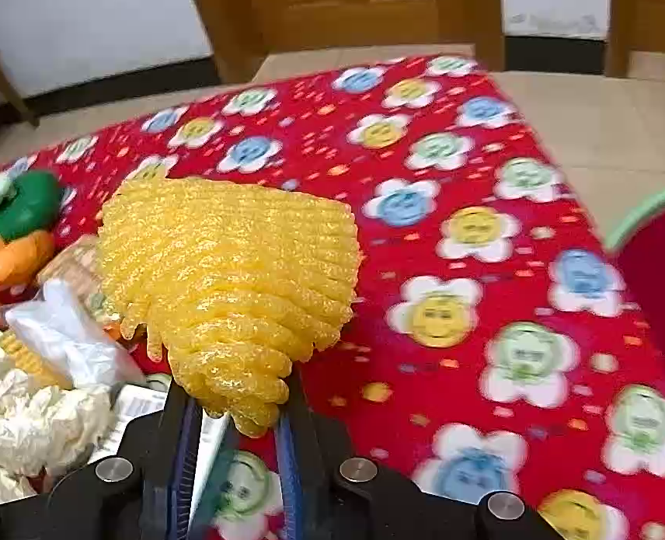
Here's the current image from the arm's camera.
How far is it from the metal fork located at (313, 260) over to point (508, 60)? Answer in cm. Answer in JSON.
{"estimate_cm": null}

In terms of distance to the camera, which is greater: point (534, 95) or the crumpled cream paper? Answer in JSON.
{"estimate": "point (534, 95)"}

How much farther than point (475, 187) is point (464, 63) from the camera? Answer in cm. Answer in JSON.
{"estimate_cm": 9.7}

